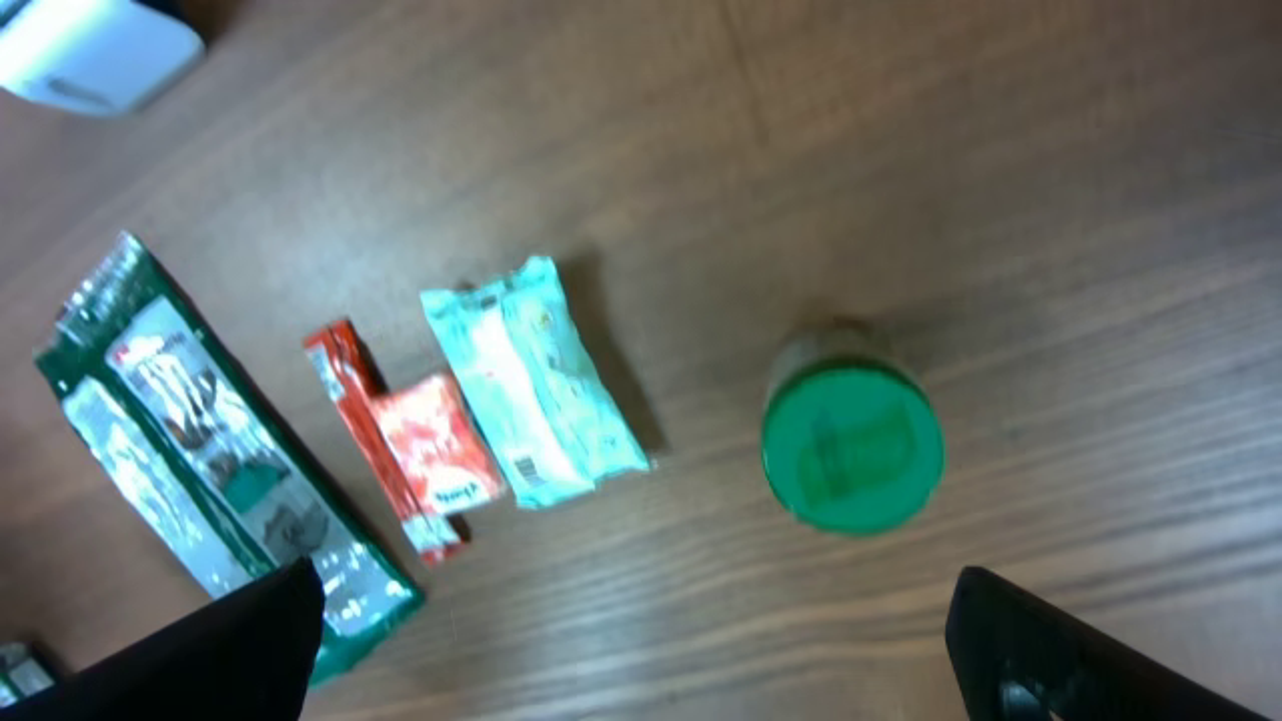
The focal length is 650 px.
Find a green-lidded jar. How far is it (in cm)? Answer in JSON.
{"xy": [852, 433], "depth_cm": 23.7}
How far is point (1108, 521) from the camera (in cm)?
30.4
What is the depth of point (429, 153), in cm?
33.5
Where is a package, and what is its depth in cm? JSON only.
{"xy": [203, 457], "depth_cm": 40.6}
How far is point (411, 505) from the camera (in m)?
0.38
